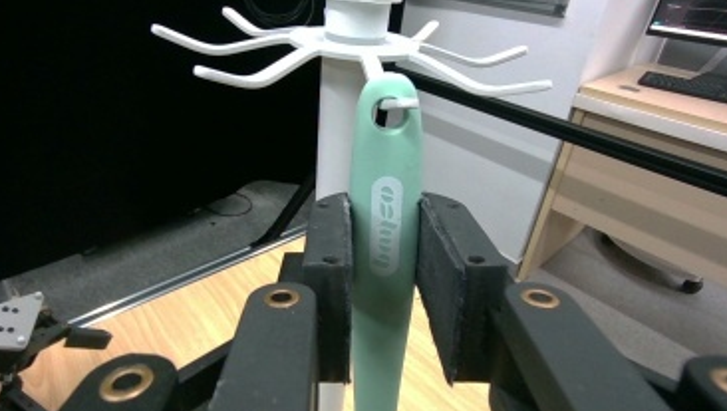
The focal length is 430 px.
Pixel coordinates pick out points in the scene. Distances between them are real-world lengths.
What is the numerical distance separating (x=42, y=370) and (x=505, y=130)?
1.375 meters

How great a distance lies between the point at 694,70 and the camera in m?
1.584

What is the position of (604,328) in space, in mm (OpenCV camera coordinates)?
(804, 411, 1468)

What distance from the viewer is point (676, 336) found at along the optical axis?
1.471m

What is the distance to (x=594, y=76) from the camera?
1.315m

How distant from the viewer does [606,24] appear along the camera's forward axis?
3.906ft

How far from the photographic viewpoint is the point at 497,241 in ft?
5.388

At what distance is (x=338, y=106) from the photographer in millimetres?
138

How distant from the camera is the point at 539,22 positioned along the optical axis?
4.140ft

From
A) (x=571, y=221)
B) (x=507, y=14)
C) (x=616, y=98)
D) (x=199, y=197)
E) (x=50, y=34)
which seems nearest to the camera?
(x=50, y=34)

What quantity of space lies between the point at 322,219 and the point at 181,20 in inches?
55.09

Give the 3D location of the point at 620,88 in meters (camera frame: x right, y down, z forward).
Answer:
(0.741, -0.338, 1.264)

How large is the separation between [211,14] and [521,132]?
1.058m

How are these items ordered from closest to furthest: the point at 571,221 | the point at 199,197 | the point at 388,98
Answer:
the point at 388,98 < the point at 199,197 < the point at 571,221

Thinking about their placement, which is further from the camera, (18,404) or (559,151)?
(559,151)

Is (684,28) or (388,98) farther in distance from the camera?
(684,28)

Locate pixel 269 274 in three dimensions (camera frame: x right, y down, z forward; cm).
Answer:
(-14.3, 10.6, 65.1)

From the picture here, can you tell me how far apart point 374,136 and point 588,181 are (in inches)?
57.04

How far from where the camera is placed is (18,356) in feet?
1.210

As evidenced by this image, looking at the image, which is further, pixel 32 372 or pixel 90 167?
pixel 90 167

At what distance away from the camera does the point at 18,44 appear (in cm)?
100.1

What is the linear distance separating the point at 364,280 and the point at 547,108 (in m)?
1.379

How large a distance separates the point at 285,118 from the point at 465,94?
81.5 centimetres
